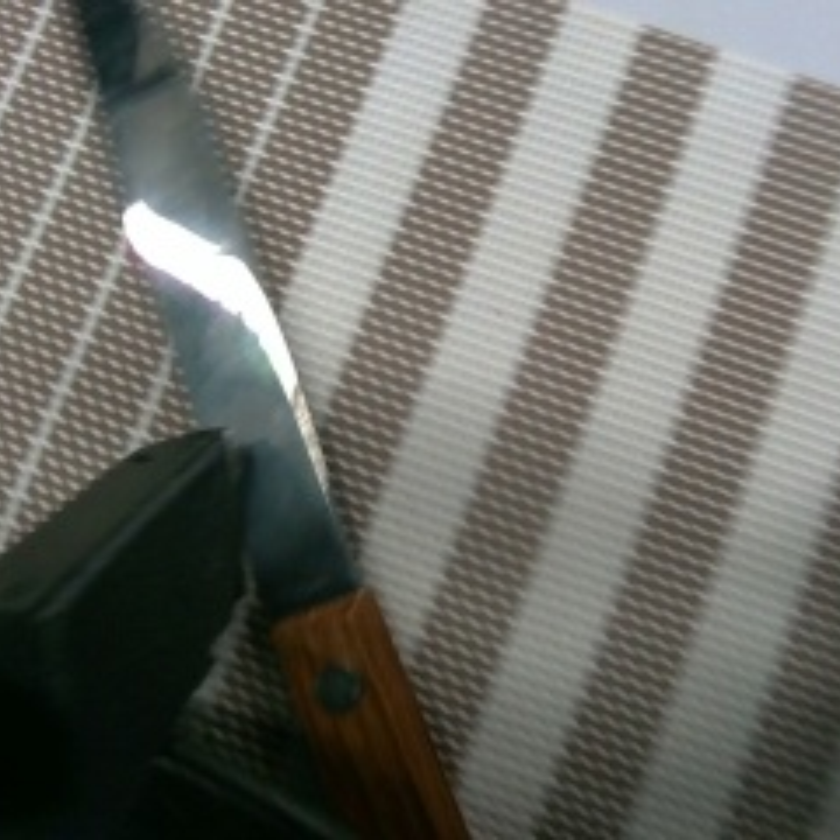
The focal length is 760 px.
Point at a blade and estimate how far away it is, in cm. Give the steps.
Position in the image: (180, 218)
Edges: (161, 315), (256, 280)
Size in the image = sqrt((256 - 161)^2 + (315 - 280)^2) = 101 px
Physical size ≈ 1.4 cm
Depth = focal length * physical size / size in the image = 760 * 1.4 / 101 = 10.5 cm
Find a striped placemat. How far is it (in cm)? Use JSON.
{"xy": [659, 278], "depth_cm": 10.5}
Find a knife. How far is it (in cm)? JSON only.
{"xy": [355, 701], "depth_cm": 8.3}
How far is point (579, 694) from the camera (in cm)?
9.9
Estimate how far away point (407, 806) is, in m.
0.08
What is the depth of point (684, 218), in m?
0.11
